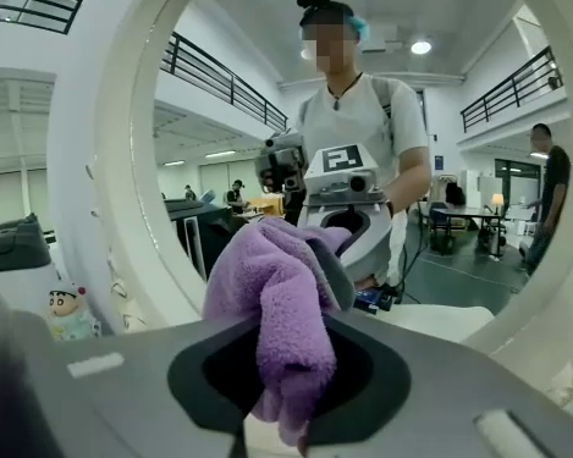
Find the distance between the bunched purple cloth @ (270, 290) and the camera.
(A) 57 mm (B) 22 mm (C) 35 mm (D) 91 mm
(D) 91 mm
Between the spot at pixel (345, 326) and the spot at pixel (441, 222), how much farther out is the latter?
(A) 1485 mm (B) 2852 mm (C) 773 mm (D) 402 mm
(B) 2852 mm
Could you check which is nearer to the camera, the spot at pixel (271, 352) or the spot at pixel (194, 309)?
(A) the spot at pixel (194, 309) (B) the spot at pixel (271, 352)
(B) the spot at pixel (271, 352)
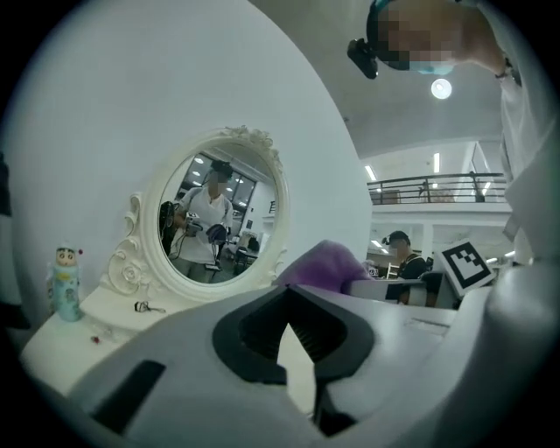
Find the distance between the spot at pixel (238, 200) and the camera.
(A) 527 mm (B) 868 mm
(A) 527 mm
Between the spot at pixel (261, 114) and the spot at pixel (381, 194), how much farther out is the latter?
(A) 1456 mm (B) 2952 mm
(B) 2952 mm
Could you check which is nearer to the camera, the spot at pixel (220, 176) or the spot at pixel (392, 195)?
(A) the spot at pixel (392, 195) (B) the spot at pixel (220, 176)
(B) the spot at pixel (220, 176)
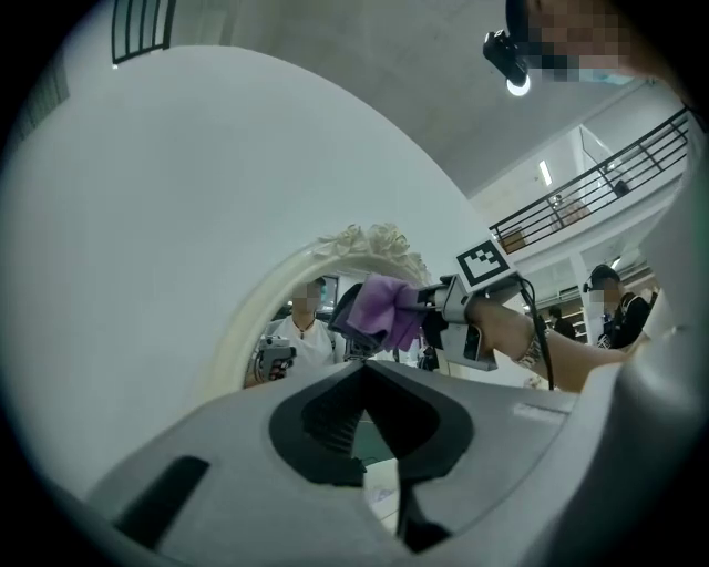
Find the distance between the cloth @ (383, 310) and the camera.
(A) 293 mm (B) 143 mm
(A) 293 mm
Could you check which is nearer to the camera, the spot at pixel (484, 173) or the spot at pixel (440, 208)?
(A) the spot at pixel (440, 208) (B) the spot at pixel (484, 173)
(A) the spot at pixel (440, 208)
